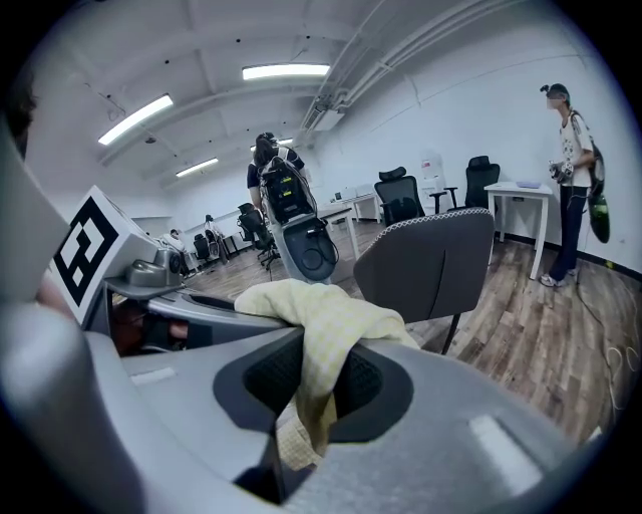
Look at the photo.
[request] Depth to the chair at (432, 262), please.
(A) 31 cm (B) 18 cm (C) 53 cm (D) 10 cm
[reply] (A)
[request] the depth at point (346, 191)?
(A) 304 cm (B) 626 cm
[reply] (A)
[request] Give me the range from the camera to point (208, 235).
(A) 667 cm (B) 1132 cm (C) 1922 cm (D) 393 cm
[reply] (D)
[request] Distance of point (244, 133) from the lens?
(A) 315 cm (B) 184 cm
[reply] (A)
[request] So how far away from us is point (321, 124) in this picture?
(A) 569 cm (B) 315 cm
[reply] (B)
